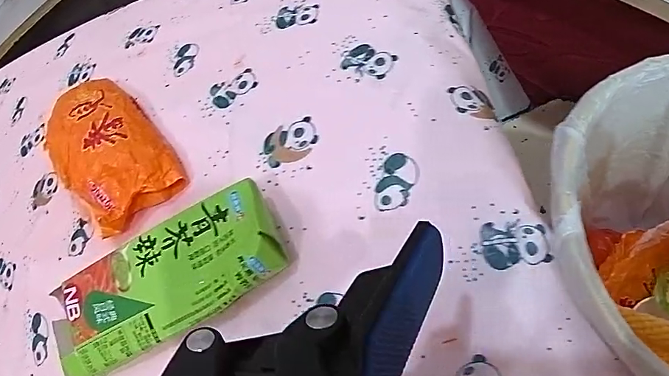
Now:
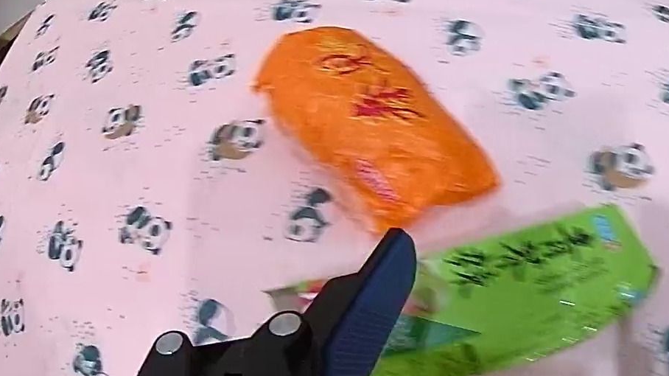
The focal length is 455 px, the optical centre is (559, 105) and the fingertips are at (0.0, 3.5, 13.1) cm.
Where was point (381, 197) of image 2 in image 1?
[104, 208]
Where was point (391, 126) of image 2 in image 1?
[104, 150]
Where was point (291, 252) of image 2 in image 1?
[69, 265]
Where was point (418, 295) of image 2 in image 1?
[118, 278]
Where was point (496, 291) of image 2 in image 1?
[162, 269]
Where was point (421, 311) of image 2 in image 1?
[120, 291]
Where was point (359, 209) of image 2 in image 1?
[95, 220]
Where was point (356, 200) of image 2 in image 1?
[92, 214]
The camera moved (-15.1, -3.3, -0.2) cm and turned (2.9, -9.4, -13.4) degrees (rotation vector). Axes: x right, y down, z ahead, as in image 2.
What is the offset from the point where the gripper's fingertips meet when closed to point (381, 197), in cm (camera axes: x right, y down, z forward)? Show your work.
Same point in image 1: (104, 208)
Lens distortion: too large to triangulate
Estimated depth: about 18.5 cm
Right of the camera: about -7.8 cm
Down from the camera: about 4.0 cm
From the fingertips = (right, down, depth) - fingertips = (-7.8, 4.0, 18.5) - (0.0, 3.5, 13.1) = (-7.8, 0.5, 5.4) cm
Between the fingers? no
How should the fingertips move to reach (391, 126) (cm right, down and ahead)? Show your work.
Same point in image 1: (104, 150)
Lens distortion: too large to triangulate
Estimated depth: about 19.9 cm
Right of the camera: about -7.7 cm
Down from the camera: about 1.0 cm
From the fingertips = (right, down, depth) - fingertips = (-7.7, 1.0, 19.9) - (0.0, 3.5, 13.1) = (-7.7, -2.5, 6.8) cm
Between the fingers? no
